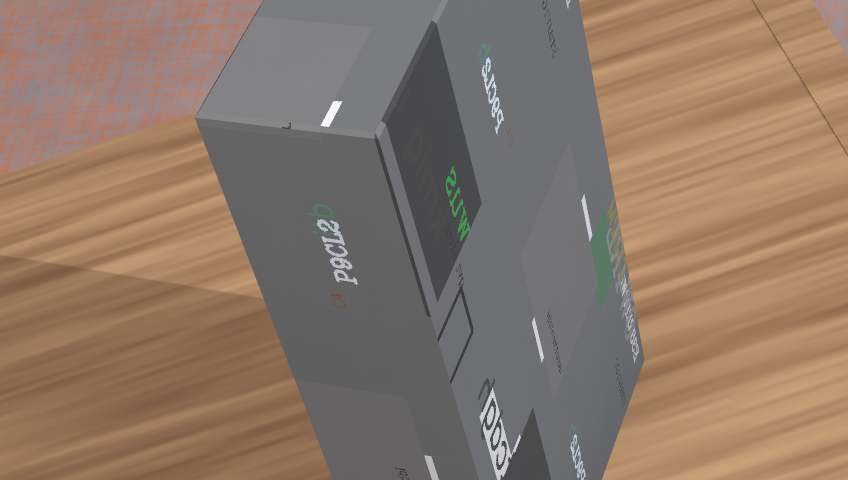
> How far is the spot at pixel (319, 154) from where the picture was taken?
14.1 in
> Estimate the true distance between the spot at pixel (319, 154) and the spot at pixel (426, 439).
3.3 in
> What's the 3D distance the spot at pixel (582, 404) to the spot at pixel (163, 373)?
5.3 in
